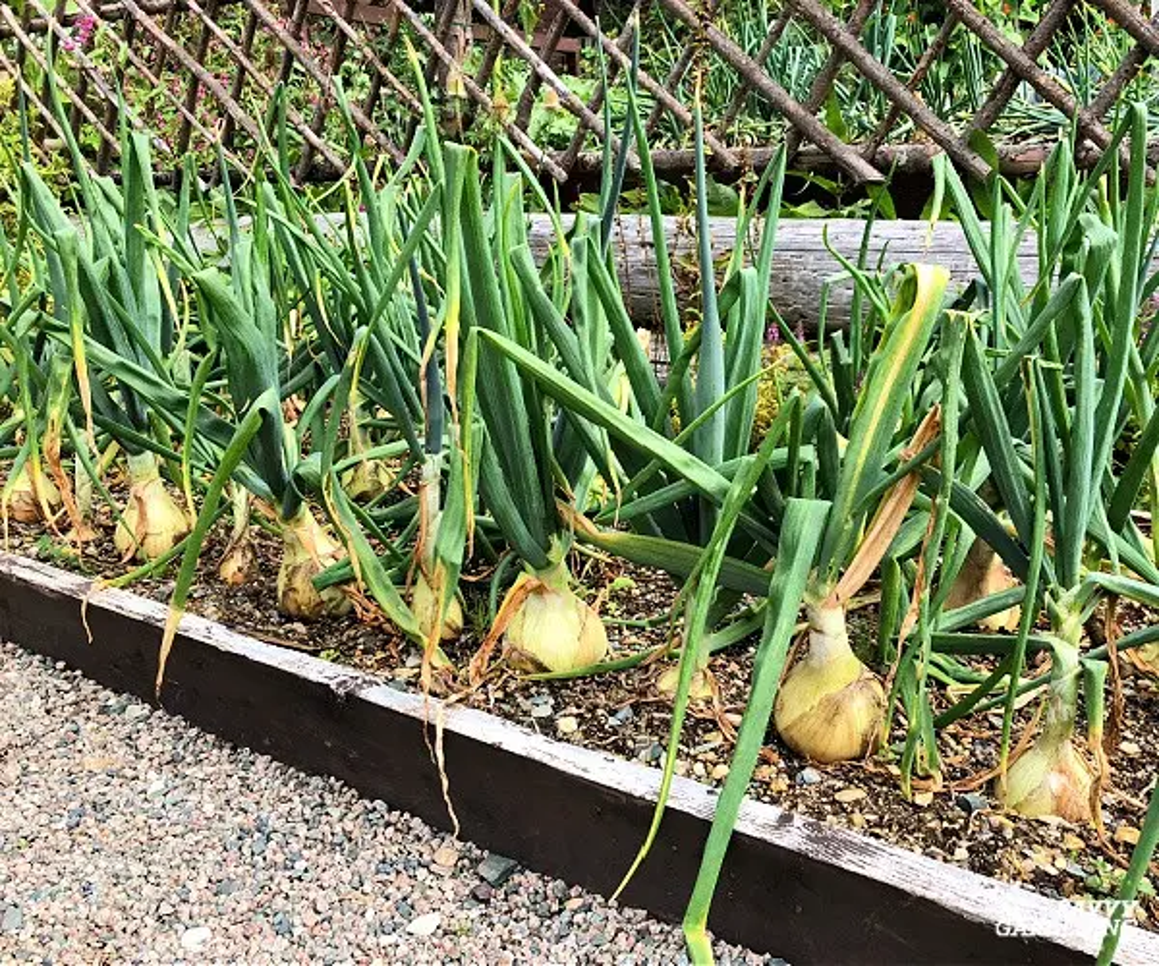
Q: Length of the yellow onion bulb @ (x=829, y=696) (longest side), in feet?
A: Somewhere around 0.4 feet.
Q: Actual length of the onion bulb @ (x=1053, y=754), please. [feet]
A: Roughly 0.5 feet at its longest.
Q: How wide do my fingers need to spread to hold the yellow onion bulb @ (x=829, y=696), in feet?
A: Maybe 0.3 feet.
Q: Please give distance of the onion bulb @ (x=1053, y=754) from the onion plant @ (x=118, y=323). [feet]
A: approx 3.2 feet
